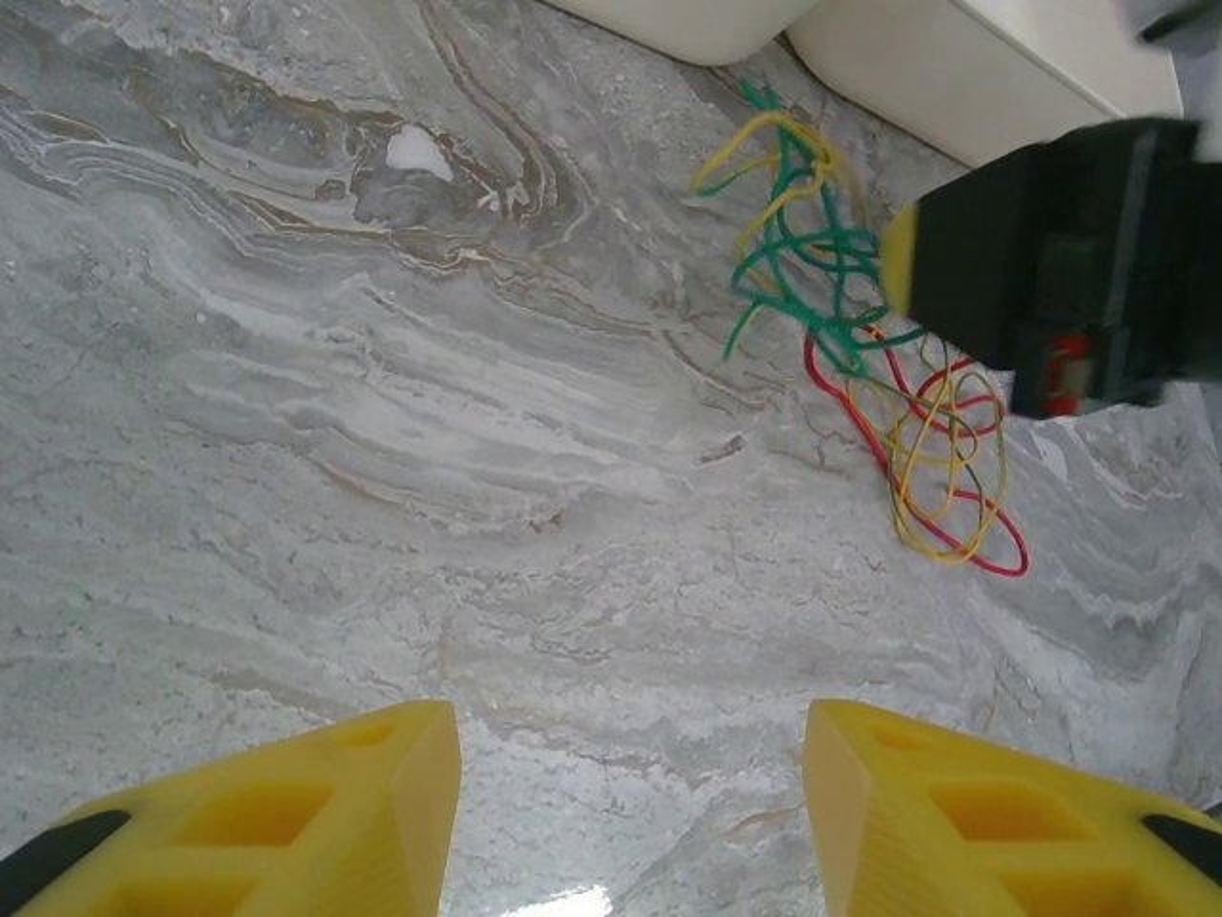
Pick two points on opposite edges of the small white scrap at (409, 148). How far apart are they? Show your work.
Real size ≈ 1.7 cm
Opposite edges: (390, 143), (444, 157)
Size in pixels = √((444 − 390)² + (157 − 143)²) = 56 px
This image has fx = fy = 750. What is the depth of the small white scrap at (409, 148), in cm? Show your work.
Distance = focal length × real size ÷ size in pixels = 750 × 1.7 ÷ 56 = 22.8 cm
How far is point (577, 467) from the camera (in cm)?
24.9
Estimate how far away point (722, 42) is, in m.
0.299
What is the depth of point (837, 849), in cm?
8.2
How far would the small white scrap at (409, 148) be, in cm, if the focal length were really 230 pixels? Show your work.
Distance = focal length × real size ÷ size in pixels = 230 × 1.7 ÷ 56 = 7.0 cm
